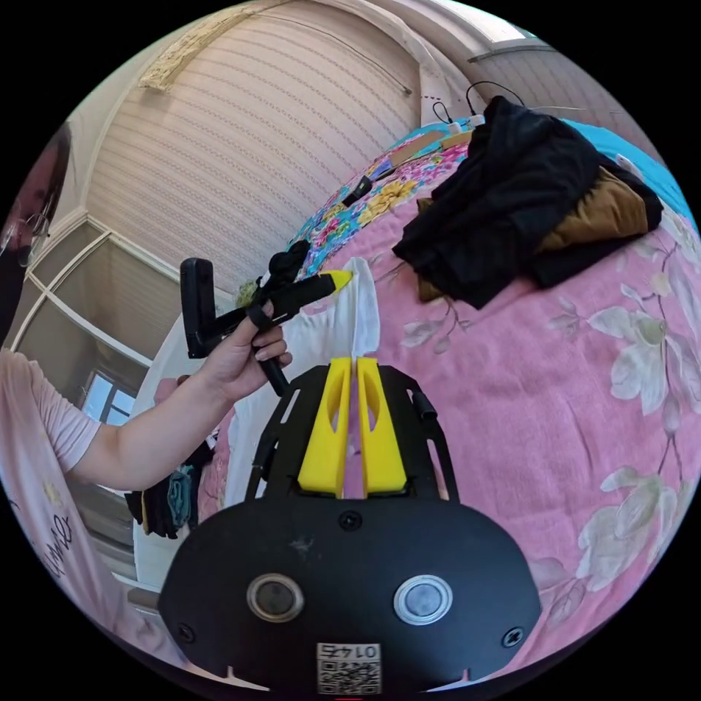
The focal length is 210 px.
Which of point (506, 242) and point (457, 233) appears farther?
point (457, 233)

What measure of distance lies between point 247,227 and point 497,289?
1.641m

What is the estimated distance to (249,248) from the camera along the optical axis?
138.6 cm

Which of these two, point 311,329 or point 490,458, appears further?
point 311,329

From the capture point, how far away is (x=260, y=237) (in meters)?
1.331

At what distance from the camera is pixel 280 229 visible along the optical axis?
130.7 centimetres

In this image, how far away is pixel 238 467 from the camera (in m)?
0.371

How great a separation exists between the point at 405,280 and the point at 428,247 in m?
0.059

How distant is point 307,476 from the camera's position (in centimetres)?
5.8

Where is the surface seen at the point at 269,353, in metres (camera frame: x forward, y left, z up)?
(0.215, 0.089, -0.002)

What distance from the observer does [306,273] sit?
63.1 cm

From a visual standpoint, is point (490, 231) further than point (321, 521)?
Yes

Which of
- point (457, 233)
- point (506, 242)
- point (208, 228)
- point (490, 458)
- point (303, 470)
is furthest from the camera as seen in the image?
point (208, 228)

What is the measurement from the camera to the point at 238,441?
16.40 inches

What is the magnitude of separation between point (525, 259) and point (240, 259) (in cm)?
179.6

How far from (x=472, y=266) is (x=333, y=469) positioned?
20.2 cm

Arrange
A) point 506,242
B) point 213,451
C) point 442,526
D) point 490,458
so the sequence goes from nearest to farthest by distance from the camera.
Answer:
point 442,526, point 490,458, point 506,242, point 213,451

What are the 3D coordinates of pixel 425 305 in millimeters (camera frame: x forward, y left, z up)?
(217, -83, 50)

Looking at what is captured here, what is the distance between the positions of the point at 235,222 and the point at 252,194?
0.252m

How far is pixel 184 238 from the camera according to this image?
119.0 centimetres

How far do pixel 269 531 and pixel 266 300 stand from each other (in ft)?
0.638

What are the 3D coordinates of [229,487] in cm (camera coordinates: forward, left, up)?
(35.6, 27.7, -30.8)

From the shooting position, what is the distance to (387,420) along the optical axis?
77 mm
